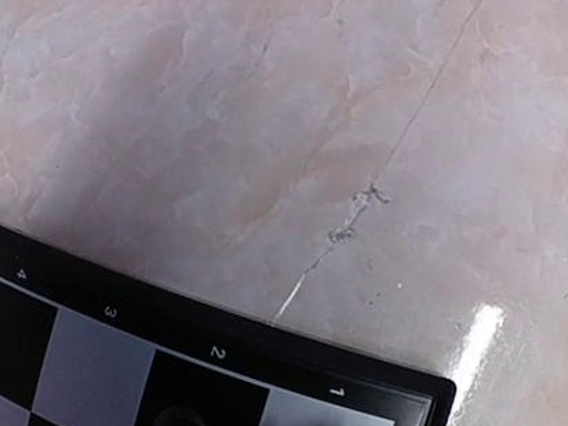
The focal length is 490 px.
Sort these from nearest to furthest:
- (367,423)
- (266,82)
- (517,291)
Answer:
(367,423) < (517,291) < (266,82)

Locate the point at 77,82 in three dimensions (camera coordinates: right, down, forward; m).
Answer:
(-0.074, -0.047, 0.160)

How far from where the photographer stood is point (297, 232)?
0.143 metres

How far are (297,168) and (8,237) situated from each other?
3.57 inches

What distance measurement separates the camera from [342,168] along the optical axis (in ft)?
0.481

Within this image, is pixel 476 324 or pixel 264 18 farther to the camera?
pixel 264 18

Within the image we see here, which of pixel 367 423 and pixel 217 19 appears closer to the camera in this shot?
pixel 367 423

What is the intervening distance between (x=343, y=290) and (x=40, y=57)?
14.0cm

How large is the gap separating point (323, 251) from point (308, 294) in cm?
1.3

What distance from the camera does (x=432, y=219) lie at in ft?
0.463

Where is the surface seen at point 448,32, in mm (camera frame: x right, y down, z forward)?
(56, -64, 156)

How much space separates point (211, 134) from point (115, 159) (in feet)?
0.108

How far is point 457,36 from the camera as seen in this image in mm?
156

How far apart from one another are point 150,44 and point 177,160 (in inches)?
1.82

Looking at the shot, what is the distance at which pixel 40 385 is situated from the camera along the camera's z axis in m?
0.120

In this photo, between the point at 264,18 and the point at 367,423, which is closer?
the point at 367,423

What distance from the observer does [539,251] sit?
13.7 centimetres

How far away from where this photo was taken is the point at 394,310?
136 millimetres

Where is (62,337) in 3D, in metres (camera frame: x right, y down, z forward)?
(-0.062, 0.033, 0.123)

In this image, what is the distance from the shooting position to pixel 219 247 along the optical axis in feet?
0.470

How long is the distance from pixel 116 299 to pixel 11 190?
6.5 centimetres

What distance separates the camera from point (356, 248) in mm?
141

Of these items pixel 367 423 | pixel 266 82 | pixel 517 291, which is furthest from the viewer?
pixel 266 82
